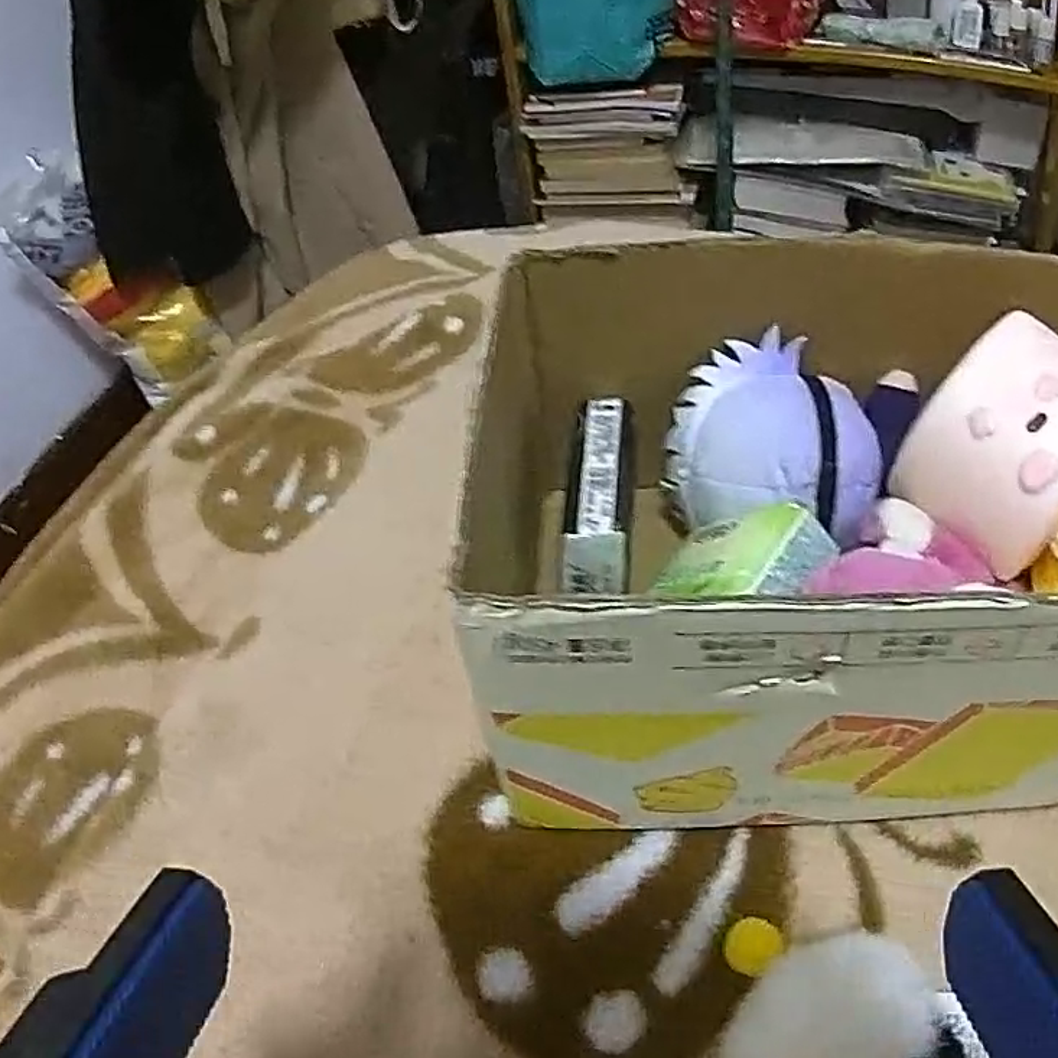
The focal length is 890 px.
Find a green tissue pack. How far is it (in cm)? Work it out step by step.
Position in the image: (745, 549)
Edge pixels: (674, 555), (836, 546)
Size in pixels = √((836 − 674)² + (555 − 546)²) = 162 px
Actual size ≈ 4.9 cm
Distance = focal length × actual size / size in pixels = 890 × 4.9 / 162 = 26.9 cm
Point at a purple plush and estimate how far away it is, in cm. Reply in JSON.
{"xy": [768, 436], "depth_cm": 27.2}
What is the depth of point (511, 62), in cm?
92.2
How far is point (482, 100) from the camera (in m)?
1.01
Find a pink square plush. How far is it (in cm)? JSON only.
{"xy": [1011, 436], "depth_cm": 22.6}
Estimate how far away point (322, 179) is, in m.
0.99
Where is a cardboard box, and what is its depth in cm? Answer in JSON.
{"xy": [905, 694], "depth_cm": 19.5}
